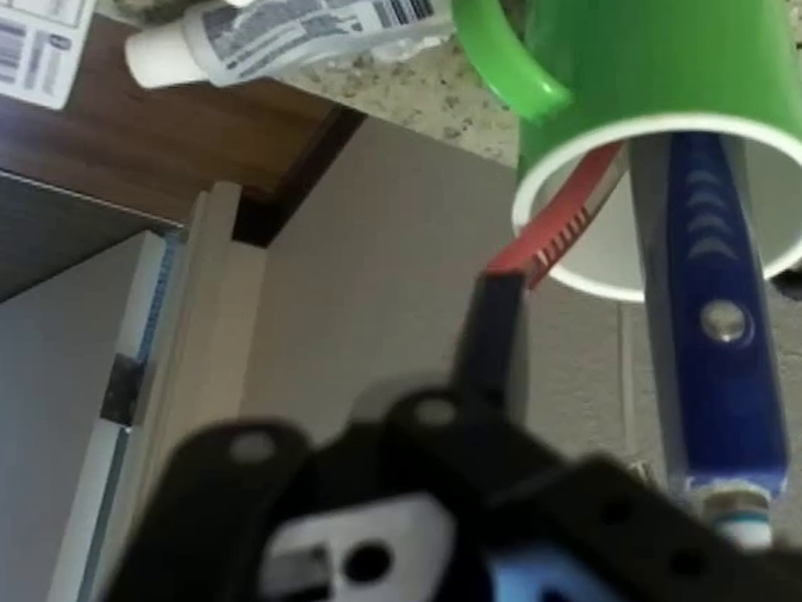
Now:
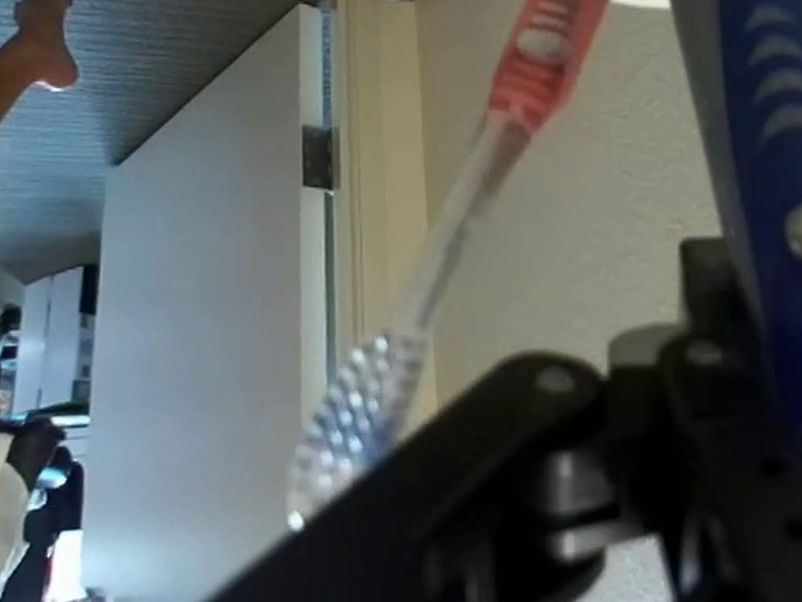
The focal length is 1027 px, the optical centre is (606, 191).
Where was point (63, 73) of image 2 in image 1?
out of view
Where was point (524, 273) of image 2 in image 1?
hidden
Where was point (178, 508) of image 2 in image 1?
out of view
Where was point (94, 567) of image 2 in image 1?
out of view
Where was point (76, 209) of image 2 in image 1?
out of view
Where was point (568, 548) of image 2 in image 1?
on the gripper
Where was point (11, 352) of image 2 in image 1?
out of view
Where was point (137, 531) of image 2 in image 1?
out of view
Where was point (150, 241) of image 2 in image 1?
out of view
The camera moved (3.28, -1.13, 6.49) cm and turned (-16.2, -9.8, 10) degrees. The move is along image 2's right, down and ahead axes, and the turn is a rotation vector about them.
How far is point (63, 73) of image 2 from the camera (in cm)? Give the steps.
Same point in image 1: out of view, so can't triangulate
Depth by eye ~ 169.3 cm
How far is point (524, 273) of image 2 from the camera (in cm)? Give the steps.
Same point in image 1: hidden, so can't triangulate
Depth by eye ~ 120.0 cm
